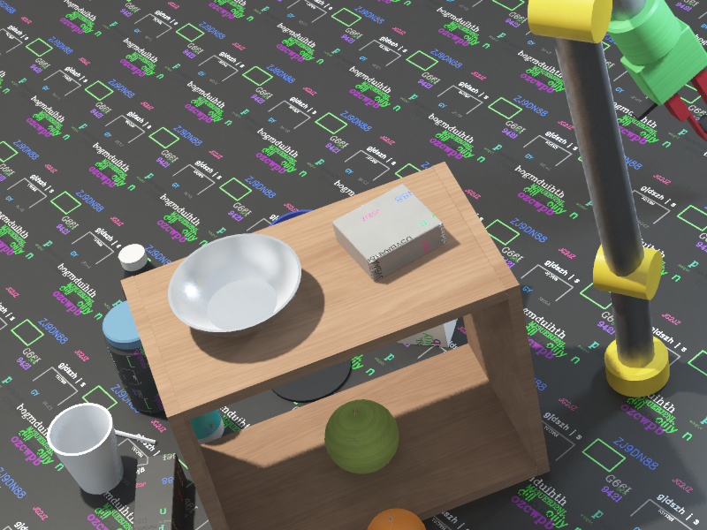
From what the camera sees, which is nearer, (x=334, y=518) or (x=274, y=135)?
(x=334, y=518)

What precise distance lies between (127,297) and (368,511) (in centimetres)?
34.3

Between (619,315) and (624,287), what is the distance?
0.181ft

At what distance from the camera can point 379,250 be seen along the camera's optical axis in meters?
1.60

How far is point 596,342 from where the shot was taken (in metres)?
1.88

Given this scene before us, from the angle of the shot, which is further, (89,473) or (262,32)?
(262,32)

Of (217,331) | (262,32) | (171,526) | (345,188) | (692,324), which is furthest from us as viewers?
(262,32)

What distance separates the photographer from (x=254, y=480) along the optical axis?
5.951 ft

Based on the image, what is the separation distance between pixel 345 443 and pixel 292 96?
693mm

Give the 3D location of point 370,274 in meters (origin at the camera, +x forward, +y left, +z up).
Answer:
(1.607, -0.016, -0.009)

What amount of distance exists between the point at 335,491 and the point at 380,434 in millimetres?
87

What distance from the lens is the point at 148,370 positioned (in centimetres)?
187.2

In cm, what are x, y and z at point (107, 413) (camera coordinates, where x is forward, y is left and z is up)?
(182.8, 26.8, -16.2)

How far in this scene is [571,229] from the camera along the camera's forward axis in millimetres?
2016

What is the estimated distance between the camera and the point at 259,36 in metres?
2.41

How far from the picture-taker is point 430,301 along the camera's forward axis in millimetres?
1577

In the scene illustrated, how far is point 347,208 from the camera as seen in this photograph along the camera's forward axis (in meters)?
1.69
